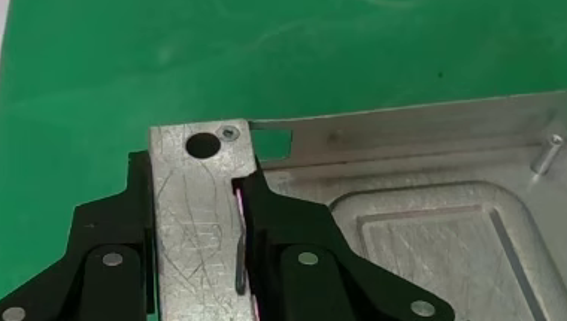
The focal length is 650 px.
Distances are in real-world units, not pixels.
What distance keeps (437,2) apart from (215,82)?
0.08 metres

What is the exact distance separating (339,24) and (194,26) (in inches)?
2.28

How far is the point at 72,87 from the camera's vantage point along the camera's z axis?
0.26 metres

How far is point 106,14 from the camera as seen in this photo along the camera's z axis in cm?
27.5

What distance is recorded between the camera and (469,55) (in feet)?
0.73

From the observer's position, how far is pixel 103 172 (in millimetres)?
242

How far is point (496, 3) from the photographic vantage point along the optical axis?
0.743ft

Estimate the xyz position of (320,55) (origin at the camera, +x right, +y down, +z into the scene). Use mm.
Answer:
(12, -37, 237)

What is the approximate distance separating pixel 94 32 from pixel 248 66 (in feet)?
0.25

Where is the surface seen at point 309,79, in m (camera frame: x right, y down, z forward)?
(0.008, -0.028, 0.234)

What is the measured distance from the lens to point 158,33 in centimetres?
26.2

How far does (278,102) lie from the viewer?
233mm

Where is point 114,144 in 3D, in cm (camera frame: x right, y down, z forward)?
(-6.6, -0.6, 24.6)

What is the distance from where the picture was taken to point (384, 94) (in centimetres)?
22.3

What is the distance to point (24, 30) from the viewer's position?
0.936ft
